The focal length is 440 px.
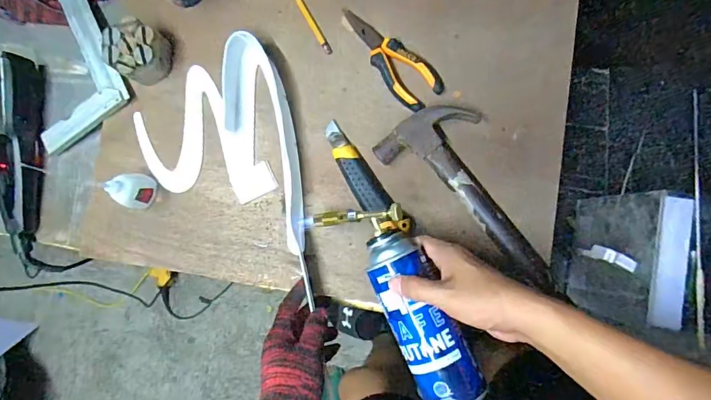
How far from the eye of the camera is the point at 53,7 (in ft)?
2.036

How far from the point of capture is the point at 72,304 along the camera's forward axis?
134.6 cm

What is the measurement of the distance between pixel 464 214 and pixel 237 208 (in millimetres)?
289

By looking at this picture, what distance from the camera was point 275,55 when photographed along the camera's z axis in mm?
572

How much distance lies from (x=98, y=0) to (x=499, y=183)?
0.613m

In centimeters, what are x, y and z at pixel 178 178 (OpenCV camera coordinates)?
(-23.8, -2.9, 57.7)

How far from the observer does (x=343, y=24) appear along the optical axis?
562mm

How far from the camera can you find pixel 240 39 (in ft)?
1.755

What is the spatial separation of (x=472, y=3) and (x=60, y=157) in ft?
1.933

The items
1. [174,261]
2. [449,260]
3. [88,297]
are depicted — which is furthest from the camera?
[88,297]

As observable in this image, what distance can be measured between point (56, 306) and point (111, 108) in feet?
3.592

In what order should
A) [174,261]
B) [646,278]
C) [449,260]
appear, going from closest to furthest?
[449,260]
[646,278]
[174,261]

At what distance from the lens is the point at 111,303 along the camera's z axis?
4.370 feet

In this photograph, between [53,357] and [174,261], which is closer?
[174,261]

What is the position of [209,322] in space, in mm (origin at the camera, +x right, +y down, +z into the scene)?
(-453, 378, 1338)

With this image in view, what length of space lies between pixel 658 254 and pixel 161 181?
605 mm

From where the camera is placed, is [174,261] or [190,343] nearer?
[174,261]

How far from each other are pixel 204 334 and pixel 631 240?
118.8 centimetres

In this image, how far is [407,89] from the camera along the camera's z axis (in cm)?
55.4

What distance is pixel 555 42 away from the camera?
0.528 metres

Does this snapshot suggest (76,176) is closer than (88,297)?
Yes

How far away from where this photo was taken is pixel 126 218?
57.7 cm

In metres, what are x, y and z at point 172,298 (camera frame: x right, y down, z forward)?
(-0.567, 0.304, 1.336)
